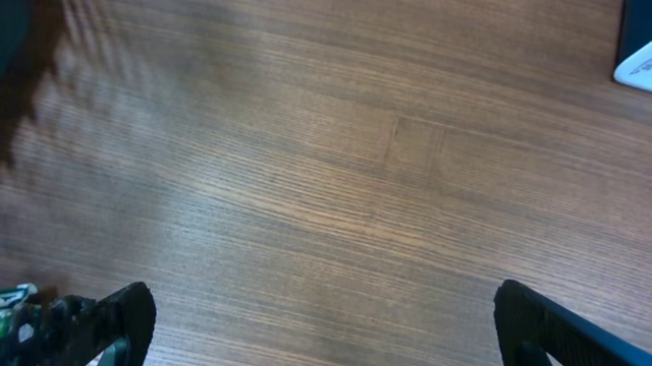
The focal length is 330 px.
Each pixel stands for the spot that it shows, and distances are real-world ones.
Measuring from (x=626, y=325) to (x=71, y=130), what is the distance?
16.88 inches

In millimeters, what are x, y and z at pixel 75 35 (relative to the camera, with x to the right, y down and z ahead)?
(-194, -115, 253)

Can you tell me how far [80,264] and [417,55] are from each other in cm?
29.3

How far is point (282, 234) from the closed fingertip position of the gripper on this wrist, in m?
0.144

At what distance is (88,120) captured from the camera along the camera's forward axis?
24.2 centimetres

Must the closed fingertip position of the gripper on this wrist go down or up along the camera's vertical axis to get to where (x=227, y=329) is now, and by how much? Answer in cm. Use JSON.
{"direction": "down", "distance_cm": 6.6}

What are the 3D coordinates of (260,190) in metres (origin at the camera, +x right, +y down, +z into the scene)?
(-0.048, 0.005, 0.240)

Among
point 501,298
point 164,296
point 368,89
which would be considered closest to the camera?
point 501,298

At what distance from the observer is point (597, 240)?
247 millimetres

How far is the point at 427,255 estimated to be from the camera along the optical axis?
0.239 m

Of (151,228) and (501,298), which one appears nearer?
(501,298)

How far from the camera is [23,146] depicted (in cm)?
23.7

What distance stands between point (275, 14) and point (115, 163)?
167 millimetres

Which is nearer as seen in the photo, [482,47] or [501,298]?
[501,298]

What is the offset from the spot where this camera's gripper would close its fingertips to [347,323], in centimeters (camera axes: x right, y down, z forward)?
(1.6, 6.3, 13.3)

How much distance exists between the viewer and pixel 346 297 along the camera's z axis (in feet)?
0.758

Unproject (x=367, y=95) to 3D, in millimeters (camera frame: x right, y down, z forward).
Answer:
(32, -69, 257)

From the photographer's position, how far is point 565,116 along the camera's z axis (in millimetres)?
263

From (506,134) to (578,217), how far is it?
0.082m

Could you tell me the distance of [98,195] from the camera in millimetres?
234

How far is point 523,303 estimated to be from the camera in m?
0.084

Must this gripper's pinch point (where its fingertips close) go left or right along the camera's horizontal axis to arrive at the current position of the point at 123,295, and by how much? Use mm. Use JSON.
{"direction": "left", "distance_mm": 49}

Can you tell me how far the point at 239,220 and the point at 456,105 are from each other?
188mm

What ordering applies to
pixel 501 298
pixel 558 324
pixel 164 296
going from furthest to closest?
pixel 164 296, pixel 501 298, pixel 558 324

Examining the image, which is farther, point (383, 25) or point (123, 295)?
point (383, 25)

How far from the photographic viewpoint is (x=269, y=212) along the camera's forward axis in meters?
0.238

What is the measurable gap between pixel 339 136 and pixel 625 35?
25.2cm
